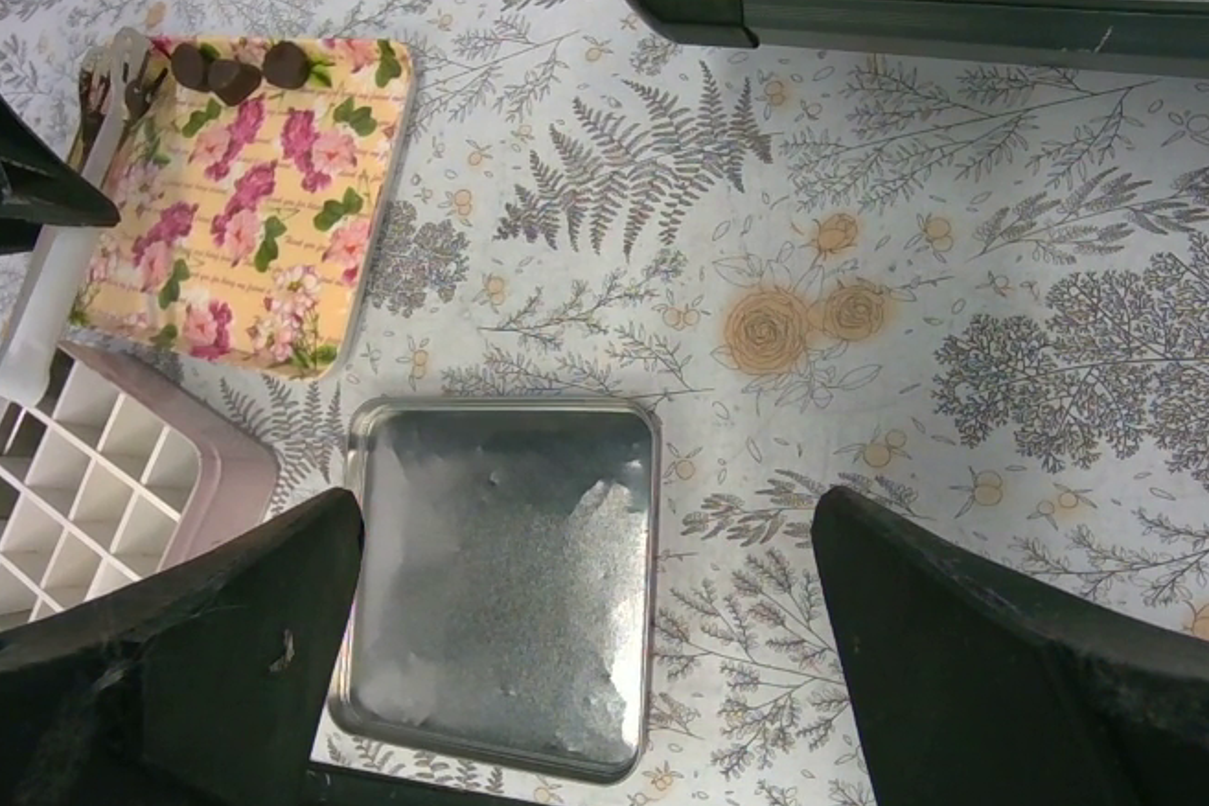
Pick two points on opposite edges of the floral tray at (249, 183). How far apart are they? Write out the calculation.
Actual size ≈ 18.7 cm
Edge pixels: (203, 358), (272, 85)
Size in the image = √((272 - 203)² + (358 - 85)²) = 282 px
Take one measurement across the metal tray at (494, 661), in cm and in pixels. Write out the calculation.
Actual size ≈ 18.7 cm
Edge pixels: (485, 758), (505, 400)
Size in the image = √((505 - 485)² + (758 - 400)²) = 359 px
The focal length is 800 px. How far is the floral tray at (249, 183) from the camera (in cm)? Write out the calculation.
Depth = focal length × actual size / size in the image = 800 × 18.7 / 282 = 53.0 cm
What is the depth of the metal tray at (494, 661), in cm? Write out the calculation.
Depth = focal length × actual size / size in the image = 800 × 18.7 / 359 = 41.7 cm
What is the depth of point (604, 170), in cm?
42.8
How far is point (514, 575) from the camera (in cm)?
41.7
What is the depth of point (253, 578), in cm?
10.3
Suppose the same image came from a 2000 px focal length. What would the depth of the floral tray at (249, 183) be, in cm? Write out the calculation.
Depth = focal length × actual size / size in the image = 2000 × 18.7 / 282 = 132.6 cm
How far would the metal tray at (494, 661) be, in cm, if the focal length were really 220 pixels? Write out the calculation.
Depth = focal length × actual size / size in the image = 220 × 18.7 / 359 = 11.5 cm
